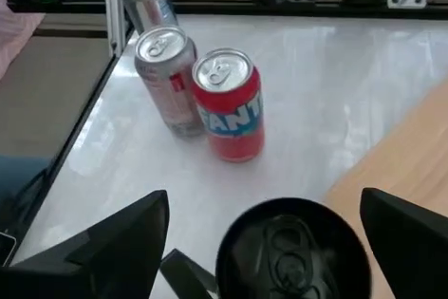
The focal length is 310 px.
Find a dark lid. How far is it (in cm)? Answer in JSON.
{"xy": [292, 262], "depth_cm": 11.2}
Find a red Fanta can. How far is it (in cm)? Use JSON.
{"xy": [232, 103], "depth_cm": 26.7}
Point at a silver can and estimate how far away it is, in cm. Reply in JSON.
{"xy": [167, 81], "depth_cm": 30.1}
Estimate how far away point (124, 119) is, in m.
0.418
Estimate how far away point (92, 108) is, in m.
0.437
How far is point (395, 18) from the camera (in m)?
0.447
